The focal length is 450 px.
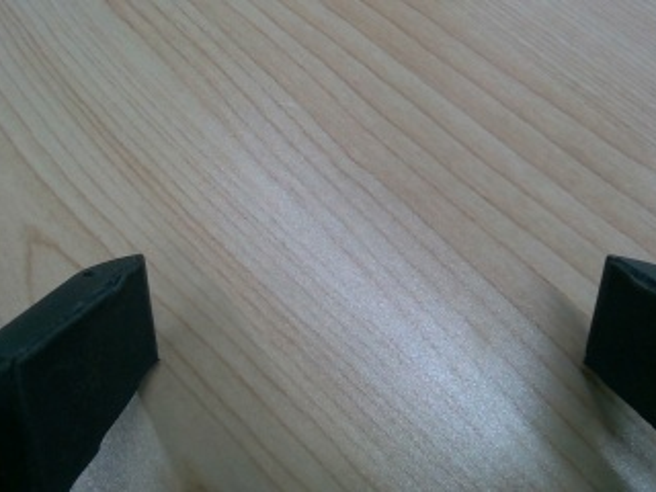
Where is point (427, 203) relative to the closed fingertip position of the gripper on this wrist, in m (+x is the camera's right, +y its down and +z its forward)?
(0.016, -0.019, 0.000)

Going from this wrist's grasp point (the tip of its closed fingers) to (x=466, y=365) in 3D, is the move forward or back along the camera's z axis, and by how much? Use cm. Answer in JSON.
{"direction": "back", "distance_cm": 1.8}

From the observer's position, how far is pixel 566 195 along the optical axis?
0.114 meters

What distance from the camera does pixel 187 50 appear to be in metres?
0.137

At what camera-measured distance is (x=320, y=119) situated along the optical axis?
0.125 metres

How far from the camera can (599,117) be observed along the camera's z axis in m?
0.125

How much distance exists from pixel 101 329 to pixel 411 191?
3.04 inches

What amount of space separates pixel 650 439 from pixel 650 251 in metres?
0.044

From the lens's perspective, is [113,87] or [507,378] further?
[113,87]

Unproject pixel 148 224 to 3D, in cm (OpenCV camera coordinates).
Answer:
(-4.4, -0.5, 11.0)

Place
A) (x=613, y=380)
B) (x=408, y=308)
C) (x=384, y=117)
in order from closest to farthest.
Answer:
(x=613, y=380)
(x=408, y=308)
(x=384, y=117)

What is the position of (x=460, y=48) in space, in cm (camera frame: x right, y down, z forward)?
(4.1, -6.1, 13.8)

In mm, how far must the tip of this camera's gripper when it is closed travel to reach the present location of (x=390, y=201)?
21

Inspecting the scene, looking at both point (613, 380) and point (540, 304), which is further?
point (540, 304)

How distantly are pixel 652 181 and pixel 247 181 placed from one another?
0.106 metres

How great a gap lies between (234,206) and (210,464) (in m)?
0.059

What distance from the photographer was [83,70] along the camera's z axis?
133 mm

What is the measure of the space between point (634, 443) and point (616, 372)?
0.89 inches

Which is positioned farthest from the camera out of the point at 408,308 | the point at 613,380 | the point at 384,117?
the point at 384,117

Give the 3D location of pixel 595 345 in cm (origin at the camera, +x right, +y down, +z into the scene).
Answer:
(5.0, 1.9, 8.3)

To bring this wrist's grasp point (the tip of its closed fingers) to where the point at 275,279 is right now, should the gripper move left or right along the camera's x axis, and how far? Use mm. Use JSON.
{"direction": "left", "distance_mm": 21}

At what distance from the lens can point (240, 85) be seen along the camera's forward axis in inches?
5.14

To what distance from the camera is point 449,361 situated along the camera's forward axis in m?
0.095

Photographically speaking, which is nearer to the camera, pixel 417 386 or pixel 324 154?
pixel 417 386

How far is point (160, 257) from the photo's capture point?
0.106m

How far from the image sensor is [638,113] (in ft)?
0.413
